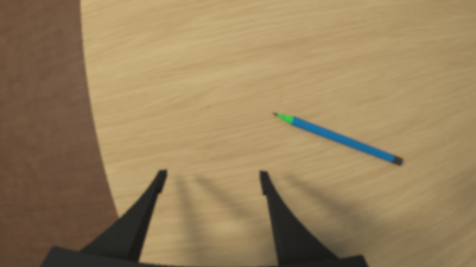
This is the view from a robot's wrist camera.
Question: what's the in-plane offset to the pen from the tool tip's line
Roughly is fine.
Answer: 4 in to the right / 1 in up

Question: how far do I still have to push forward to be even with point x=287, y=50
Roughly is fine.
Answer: 2 in

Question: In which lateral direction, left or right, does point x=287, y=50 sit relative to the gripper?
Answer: right

